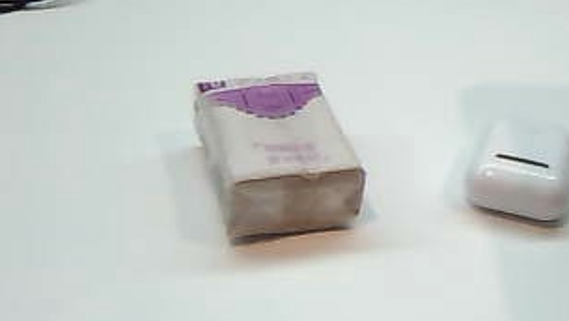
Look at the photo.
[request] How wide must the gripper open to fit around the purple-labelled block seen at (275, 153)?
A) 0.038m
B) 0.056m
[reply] B)
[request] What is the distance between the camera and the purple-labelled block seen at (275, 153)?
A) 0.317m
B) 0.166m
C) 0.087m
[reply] A)
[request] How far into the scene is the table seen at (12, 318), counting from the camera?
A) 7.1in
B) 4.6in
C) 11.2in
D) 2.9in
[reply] C)
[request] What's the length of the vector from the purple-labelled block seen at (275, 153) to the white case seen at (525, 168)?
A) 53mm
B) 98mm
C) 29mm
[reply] B)
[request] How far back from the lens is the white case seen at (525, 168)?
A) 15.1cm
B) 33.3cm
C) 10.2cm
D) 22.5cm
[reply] B)
